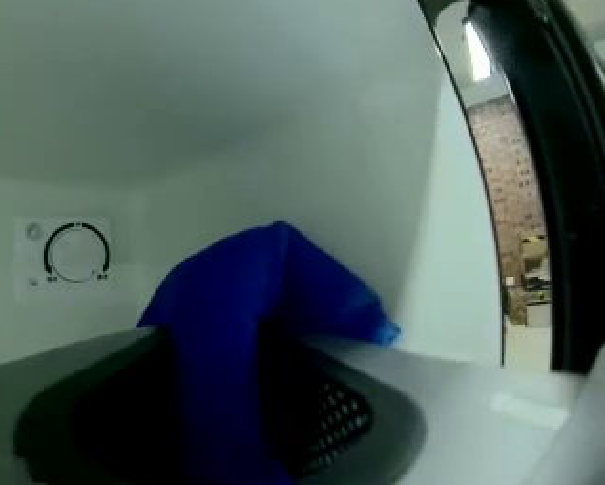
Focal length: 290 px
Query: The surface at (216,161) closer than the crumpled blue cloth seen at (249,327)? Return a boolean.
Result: False
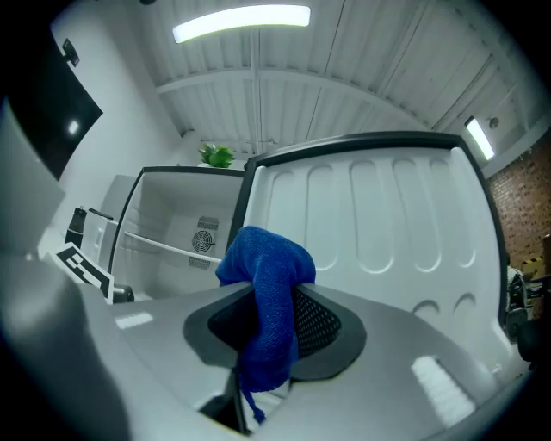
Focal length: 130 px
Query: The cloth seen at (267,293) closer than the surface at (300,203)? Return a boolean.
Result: True
